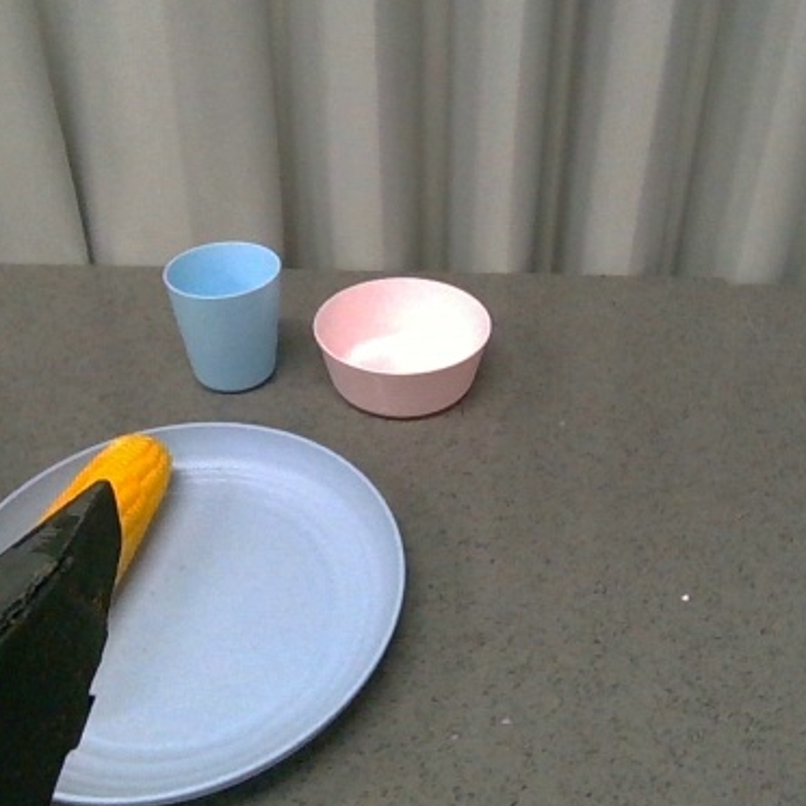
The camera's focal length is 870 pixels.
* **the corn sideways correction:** Left 14.7 cm
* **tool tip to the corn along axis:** 28.8 cm
